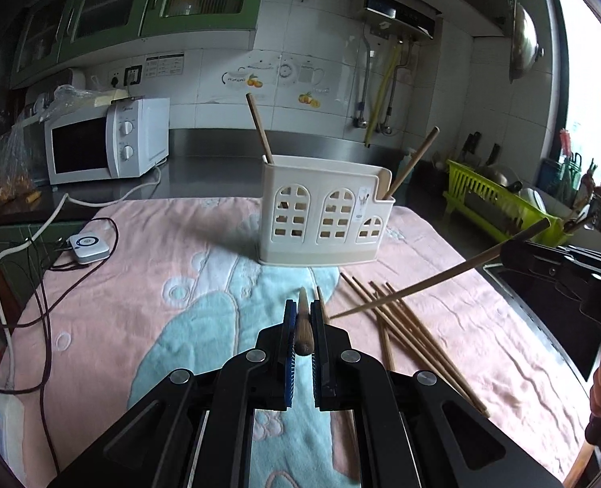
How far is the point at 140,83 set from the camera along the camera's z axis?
2.325 ft

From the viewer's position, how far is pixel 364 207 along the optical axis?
33.0 centimetres

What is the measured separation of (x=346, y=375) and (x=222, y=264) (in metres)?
0.292

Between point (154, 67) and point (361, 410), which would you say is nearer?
point (361, 410)

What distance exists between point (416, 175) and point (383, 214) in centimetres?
81.9

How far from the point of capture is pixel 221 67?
30.64 inches

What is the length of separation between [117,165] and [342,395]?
81.1 cm

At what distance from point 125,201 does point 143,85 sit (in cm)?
67.0

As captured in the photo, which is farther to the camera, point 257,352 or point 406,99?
point 406,99

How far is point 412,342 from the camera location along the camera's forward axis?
248mm

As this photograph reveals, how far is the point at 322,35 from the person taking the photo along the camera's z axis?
0.772 metres

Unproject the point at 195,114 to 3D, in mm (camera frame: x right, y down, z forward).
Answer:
(-440, -540, 862)

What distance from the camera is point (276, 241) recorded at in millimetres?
334

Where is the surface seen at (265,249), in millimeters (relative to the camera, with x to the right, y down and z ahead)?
(-48, 8, 340)

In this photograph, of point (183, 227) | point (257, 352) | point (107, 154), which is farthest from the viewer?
point (107, 154)

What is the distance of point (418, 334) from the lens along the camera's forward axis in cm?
26.1

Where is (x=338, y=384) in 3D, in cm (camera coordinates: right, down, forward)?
(1.2, 4.6, 7.0)

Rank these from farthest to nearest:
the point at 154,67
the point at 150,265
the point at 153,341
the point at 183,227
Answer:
the point at 154,67, the point at 183,227, the point at 150,265, the point at 153,341

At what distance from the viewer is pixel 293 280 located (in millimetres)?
326

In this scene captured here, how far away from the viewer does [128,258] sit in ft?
0.997

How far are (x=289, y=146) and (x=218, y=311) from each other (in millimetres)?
906

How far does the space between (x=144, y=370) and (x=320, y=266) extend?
0.887 ft
